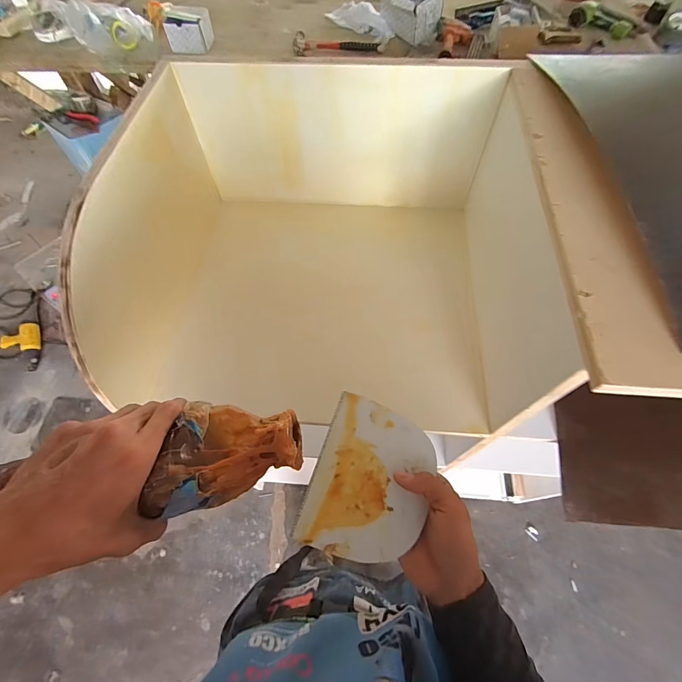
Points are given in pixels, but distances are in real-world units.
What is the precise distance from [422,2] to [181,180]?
3.600ft

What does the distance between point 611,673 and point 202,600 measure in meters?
1.251

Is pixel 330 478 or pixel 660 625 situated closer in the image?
pixel 330 478

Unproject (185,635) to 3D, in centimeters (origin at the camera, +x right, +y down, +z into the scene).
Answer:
(-49.4, 93.6, 113.2)

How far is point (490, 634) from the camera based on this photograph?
12.48 inches

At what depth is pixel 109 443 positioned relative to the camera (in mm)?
253

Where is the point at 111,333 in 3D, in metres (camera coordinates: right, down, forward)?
(-0.315, -0.011, 0.487)

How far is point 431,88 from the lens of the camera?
56.7cm

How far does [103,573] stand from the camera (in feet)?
3.907

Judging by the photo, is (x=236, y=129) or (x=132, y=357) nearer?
(x=132, y=357)

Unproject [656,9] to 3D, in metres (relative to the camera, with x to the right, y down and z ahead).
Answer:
(1.241, -1.305, 1.400)

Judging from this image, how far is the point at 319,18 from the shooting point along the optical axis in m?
1.334

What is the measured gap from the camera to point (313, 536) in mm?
339

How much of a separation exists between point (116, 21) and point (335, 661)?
1733mm

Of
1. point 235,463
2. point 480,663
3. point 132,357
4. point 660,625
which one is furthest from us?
point 660,625

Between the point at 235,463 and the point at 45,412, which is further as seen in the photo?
the point at 45,412

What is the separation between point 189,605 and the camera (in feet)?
3.798

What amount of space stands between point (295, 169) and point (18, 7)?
4.537 ft

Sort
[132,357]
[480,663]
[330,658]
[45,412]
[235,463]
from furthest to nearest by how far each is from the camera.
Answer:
[45,412] > [132,357] > [330,658] > [480,663] > [235,463]

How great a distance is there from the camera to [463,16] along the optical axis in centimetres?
126.0

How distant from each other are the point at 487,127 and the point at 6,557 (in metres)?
0.788

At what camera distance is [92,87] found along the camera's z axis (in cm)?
138.1

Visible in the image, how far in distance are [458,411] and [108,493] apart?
0.508 m
